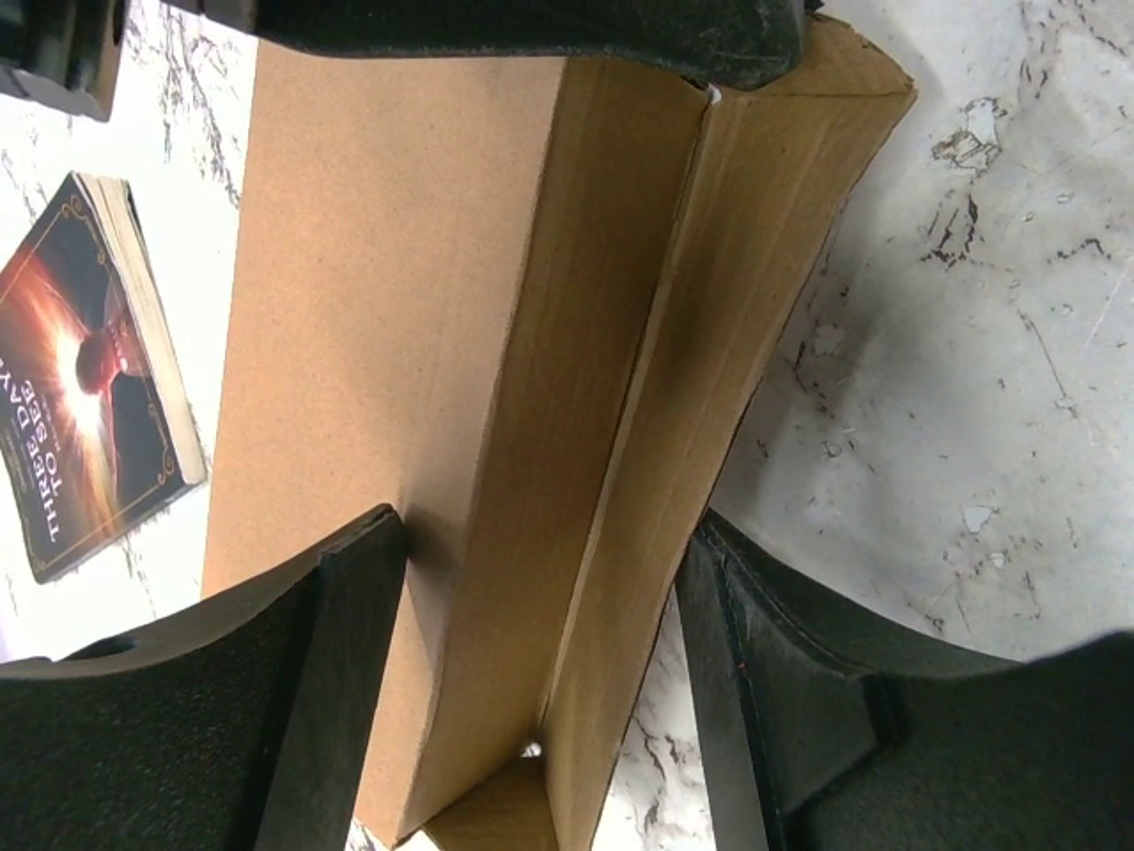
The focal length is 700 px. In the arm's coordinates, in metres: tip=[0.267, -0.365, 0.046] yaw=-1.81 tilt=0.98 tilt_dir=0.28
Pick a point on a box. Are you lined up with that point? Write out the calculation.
Box: pixel (521, 273)
Spot straight below the gripper: (539, 521)
Gap right in the picture ~ 0.017 m (measured parallel to the ground, though from here the point appears left of the landing spot)
Gap up in the picture ~ 0.048 m
Picture right, in the arm's axes = (cos(yaw), sin(yaw)) = (cos(-1.81), sin(-1.81)) = (-0.237, -0.972)
Picture up, in the arm's axes = (-sin(yaw), cos(yaw)) = (0.972, -0.237)
Move = gap right * picture right + gap up * picture up = 0.017 * (-0.237, -0.972) + 0.048 * (0.972, -0.237) = (0.043, -0.028) m
New position = tip + move = (0.267, -0.365) + (0.043, -0.028) = (0.310, -0.393) m
Distance to move = sqrt(0.043**2 + (-0.028)**2) = 0.051 m
Lined up (within 0.02 m)? 0.051 >= 0.02, so no
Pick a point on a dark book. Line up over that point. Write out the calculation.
Dark book: pixel (100, 447)
Spot straight below the gripper: (539, 521)
Gap right in the picture ~ -0.287 m
Gap up in the picture ~ 0.001 m
Picture right, in the arm's axes = (cos(yaw), sin(yaw)) = (cos(-1.81), sin(-1.81)) = (-0.237, -0.972)
Picture up, in the arm's axes = (-sin(yaw), cos(yaw)) = (0.972, -0.237)
Move = gap right * picture right + gap up * picture up = -0.287 * (-0.237, -0.972) + 0.001 * (0.972, -0.237) = (0.069, 0.279) m
New position = tip + move = (0.267, -0.365) + (0.069, 0.279) = (0.336, -0.086) m
Distance to move = sqrt(0.069**2 + 0.279**2) = 0.287 m
Lined up before moving (within 0.02 m)? 0.287 >= 0.02, so no
